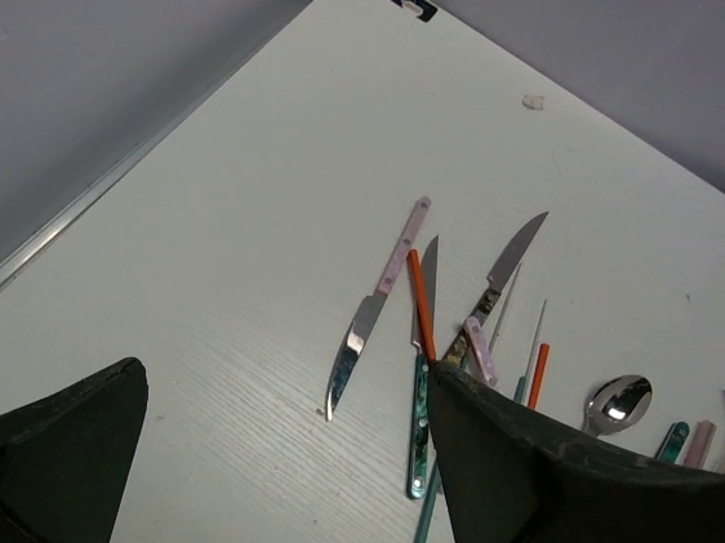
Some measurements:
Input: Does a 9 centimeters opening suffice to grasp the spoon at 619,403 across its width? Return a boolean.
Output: true
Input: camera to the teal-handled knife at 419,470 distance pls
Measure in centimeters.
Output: 38.8 centimeters from the camera.
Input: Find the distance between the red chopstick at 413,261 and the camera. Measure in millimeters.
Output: 454 millimeters.
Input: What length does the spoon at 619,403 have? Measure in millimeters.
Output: 63 millimeters end to end.
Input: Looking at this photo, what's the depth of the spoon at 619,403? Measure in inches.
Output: I'd estimate 16.8 inches.
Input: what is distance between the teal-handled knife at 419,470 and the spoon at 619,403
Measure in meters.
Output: Roughly 0.188 meters in a straight line.
